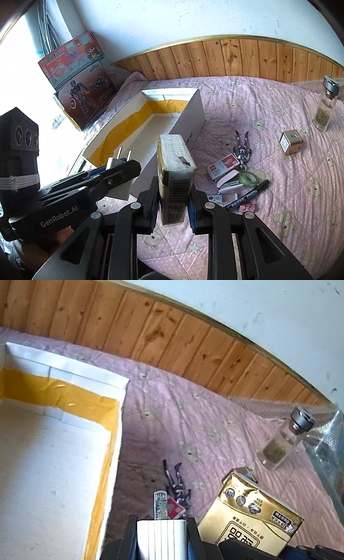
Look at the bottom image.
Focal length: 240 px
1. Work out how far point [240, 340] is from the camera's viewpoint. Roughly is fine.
roughly 71 centimeters
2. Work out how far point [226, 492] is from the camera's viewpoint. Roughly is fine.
roughly 13 centimeters
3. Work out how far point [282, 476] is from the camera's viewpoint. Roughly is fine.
roughly 61 centimeters
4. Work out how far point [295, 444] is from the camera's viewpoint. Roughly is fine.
roughly 58 centimeters
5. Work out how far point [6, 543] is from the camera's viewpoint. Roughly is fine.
roughly 19 centimeters
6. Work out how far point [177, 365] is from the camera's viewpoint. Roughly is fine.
roughly 75 centimeters
